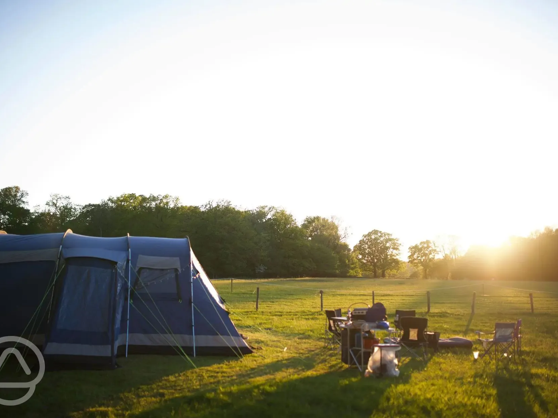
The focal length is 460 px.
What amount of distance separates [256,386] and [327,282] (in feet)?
149

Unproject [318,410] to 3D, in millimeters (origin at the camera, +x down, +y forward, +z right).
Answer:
(3125, 7144, 604)

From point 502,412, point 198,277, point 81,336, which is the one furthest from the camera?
point 198,277

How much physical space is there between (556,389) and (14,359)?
11227 mm

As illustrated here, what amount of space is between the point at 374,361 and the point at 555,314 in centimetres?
1777

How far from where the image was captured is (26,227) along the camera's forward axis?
56663 millimetres

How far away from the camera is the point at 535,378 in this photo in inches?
369

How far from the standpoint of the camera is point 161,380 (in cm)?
885

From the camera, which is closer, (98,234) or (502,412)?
(502,412)

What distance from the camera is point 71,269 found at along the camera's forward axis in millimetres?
10328

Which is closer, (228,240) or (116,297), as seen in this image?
(116,297)

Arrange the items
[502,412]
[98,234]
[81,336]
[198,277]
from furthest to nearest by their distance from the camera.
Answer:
[98,234], [198,277], [81,336], [502,412]

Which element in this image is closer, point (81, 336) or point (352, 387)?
point (352, 387)

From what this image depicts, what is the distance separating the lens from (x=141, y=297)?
11389 millimetres

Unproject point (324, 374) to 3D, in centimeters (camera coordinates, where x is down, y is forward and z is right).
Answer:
(336, 931, 91)

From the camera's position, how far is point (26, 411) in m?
7.02

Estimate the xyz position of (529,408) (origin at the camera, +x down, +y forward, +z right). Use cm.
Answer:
(320, 741, 400)

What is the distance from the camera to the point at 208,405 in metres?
7.31

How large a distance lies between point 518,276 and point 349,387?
2505 inches

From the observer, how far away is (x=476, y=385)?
869 centimetres

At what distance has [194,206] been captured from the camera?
7708cm

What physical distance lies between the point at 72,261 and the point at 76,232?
5211 cm

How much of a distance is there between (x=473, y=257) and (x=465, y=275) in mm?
3147
